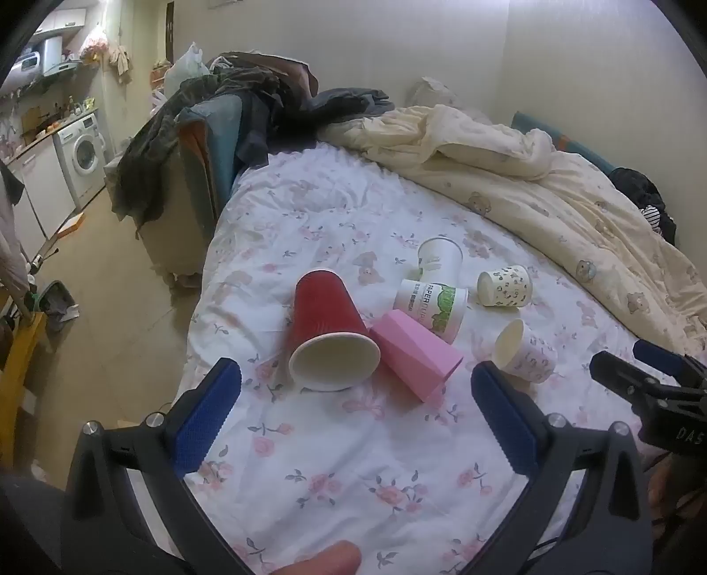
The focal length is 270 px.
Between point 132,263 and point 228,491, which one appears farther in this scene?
point 132,263

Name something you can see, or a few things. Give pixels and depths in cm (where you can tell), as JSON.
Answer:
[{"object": "floor", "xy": [111, 310]}, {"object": "floral bed sheet", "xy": [354, 465], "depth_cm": 21.3}, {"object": "pink faceted cup", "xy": [416, 354], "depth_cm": 25.6}, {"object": "washing machine", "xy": [84, 155]}, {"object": "red ribbed cup", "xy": [327, 327], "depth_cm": 23.1}]

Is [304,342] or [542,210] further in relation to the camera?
[542,210]

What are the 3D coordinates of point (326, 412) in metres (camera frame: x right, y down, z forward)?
(-0.029, 0.129, 0.252)

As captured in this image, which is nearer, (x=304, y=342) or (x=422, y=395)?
(x=304, y=342)

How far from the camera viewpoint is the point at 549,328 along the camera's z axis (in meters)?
0.35

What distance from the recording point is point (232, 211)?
467mm

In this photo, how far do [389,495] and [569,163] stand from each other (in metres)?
1.08

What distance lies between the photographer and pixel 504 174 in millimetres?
566

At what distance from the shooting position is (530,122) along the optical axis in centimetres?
110.6

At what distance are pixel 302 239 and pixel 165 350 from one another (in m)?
0.71

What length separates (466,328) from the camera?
35.1 centimetres

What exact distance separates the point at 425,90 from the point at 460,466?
171.2 cm

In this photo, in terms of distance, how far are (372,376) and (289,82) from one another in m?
1.16

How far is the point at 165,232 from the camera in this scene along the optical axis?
28.60 inches

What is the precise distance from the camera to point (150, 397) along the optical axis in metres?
0.62

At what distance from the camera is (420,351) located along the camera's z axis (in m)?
0.26

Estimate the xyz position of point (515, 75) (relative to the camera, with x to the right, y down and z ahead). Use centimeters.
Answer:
(104.1, -135.4, 114.0)
